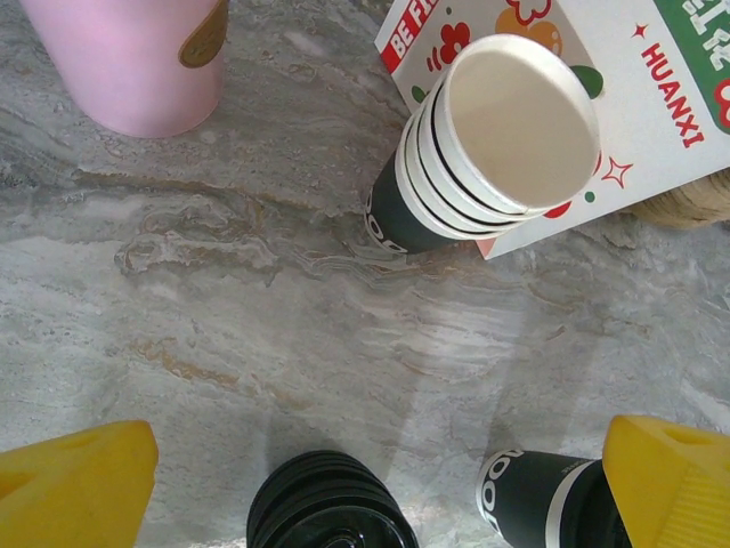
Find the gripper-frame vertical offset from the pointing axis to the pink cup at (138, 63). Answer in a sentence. Go 7.1 centimetres up.
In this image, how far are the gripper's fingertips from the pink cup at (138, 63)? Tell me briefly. Approximately 23.6 centimetres.
